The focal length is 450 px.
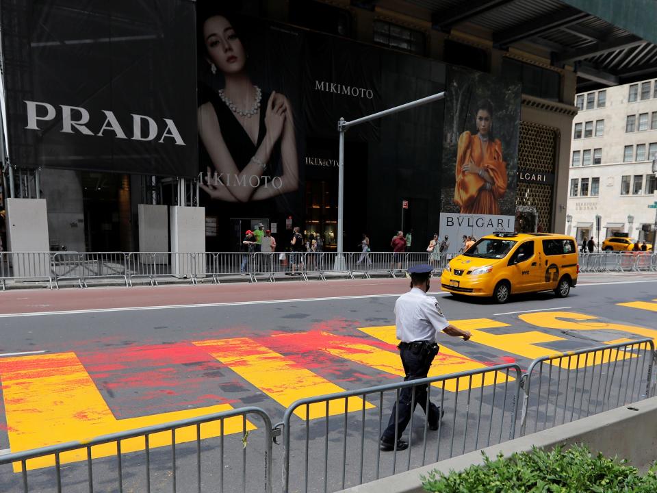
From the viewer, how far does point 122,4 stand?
15375 mm

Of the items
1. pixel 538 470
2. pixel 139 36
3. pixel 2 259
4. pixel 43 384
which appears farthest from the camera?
pixel 139 36

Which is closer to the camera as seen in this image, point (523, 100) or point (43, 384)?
point (43, 384)

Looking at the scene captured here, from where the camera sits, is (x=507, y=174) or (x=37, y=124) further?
(x=507, y=174)

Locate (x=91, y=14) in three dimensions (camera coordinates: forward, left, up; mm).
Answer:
(14867, 7884, 7702)

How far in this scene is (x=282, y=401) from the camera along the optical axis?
519 centimetres

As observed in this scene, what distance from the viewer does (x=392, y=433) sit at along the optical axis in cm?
403

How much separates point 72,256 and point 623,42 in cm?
3465

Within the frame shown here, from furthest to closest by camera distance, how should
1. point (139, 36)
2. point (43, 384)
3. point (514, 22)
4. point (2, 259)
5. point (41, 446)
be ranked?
1. point (514, 22)
2. point (139, 36)
3. point (2, 259)
4. point (43, 384)
5. point (41, 446)

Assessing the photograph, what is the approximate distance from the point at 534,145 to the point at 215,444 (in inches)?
1426

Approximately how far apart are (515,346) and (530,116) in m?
30.0

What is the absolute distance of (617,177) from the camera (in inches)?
2143

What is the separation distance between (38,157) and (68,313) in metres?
7.19

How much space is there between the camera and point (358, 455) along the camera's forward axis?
4090 mm

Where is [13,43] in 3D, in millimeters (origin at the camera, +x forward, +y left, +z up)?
(13789, 9718, 6257)

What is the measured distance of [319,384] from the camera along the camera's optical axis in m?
5.81

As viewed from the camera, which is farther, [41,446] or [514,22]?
[514,22]

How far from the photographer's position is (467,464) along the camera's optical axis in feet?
9.06

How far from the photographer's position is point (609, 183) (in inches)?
2172

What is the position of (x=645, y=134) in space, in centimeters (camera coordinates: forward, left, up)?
(5175, -3663, 1295)

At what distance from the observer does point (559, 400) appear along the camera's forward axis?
219 inches

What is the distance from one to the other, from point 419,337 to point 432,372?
231 centimetres

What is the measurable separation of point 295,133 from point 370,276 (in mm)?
8653
